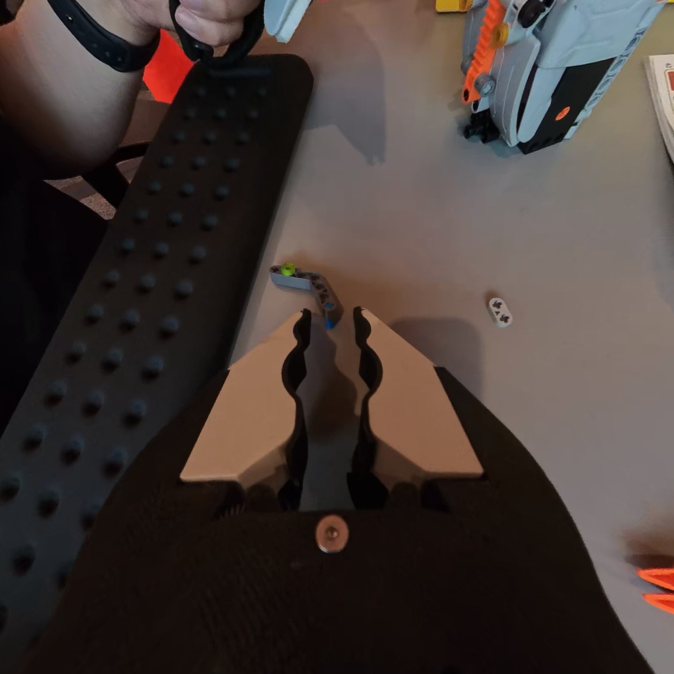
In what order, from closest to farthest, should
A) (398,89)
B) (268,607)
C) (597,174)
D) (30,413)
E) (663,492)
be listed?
(268,607) → (663,492) → (30,413) → (597,174) → (398,89)

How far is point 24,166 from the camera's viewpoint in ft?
0.69

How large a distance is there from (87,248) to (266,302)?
0.17m

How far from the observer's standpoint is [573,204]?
0.16m

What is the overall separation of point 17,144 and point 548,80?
1.172 ft

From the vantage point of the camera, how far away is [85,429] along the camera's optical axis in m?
0.13

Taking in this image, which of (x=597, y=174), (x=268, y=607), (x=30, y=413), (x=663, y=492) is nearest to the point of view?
(x=268, y=607)

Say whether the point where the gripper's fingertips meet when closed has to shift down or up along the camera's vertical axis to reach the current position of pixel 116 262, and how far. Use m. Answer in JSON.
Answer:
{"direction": "up", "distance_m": 0.030}

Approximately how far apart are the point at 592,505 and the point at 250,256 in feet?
0.66

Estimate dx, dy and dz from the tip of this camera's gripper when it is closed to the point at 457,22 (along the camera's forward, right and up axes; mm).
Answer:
(64, 95, 229)

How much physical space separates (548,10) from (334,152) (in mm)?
118

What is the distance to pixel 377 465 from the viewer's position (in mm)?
72

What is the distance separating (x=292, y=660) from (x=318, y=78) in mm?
304

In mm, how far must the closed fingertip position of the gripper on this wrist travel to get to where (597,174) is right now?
171

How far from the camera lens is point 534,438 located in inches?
4.97

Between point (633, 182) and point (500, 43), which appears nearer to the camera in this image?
point (500, 43)

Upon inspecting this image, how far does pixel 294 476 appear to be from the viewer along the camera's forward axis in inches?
5.15

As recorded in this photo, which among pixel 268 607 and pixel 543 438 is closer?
pixel 268 607

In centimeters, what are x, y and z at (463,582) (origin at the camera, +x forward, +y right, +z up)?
(4.5, 2.0, -3.9)

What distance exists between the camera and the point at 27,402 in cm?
14.3

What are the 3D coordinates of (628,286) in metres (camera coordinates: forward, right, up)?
(0.140, 0.145, 0.025)

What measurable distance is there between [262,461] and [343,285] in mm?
115

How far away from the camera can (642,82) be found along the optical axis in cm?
17.7

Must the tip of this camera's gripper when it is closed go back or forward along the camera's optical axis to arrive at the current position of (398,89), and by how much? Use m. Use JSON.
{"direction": "forward", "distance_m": 0.051}

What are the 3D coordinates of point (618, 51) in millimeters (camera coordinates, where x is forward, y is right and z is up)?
(122, 121, 123)

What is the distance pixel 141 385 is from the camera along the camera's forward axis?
5.41 inches
